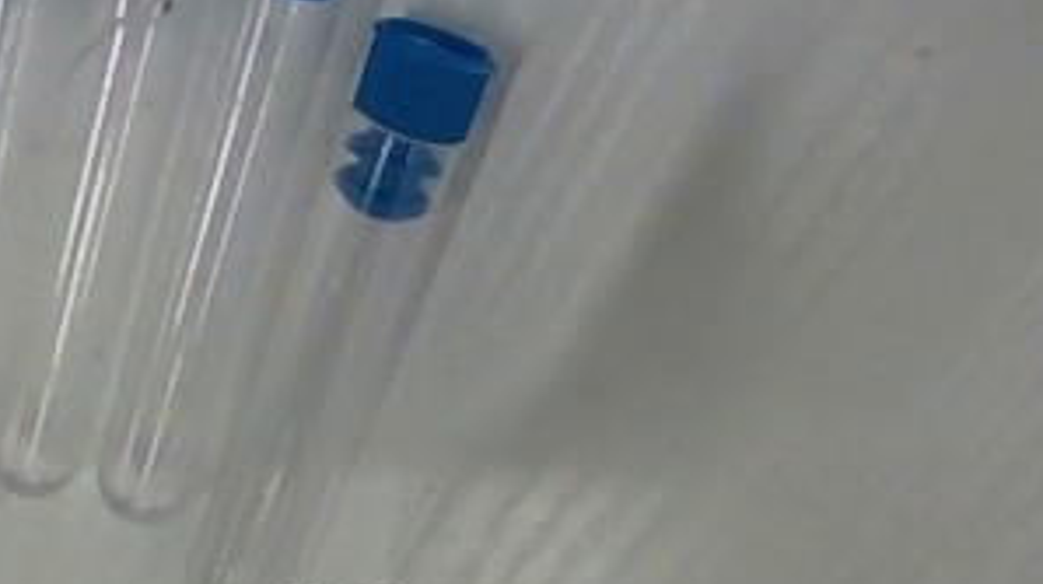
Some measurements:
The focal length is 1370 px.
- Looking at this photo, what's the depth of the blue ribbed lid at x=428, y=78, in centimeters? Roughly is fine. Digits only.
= 14
